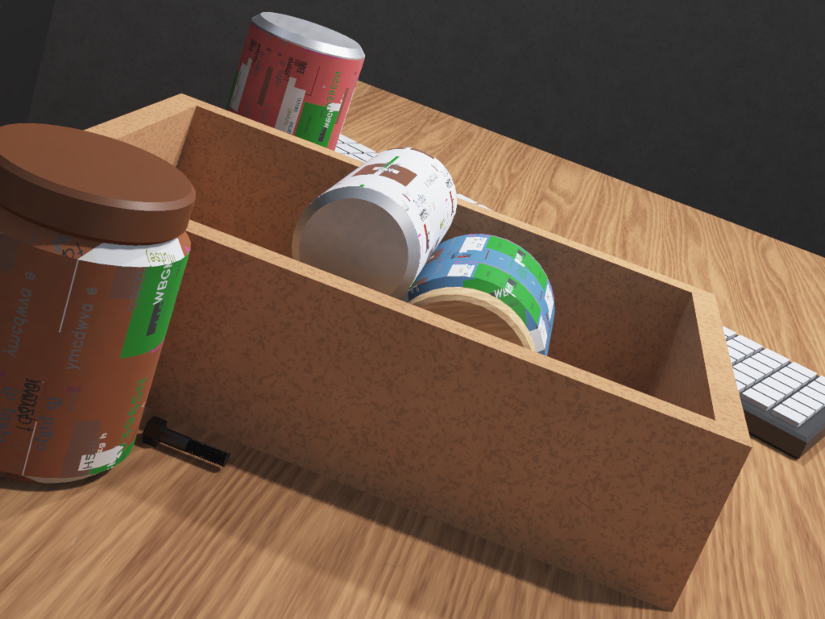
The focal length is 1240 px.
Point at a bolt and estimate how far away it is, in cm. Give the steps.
Location: (181, 442)
Edge pixels: (145, 427), (227, 460)
Apparent size = √((227 - 145)² + (460 - 427)²) = 88 px
Real size ≈ 3.3 cm
Depth = focal length · real size / apparent size = 1240 · 3.3 / 88 = 46.5 cm
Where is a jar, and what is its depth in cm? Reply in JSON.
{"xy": [82, 295], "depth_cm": 38.5}
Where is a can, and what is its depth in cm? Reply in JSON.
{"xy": [379, 221], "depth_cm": 49.3}
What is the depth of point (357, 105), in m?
1.160
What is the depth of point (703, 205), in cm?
427.1
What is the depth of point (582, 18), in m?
3.923
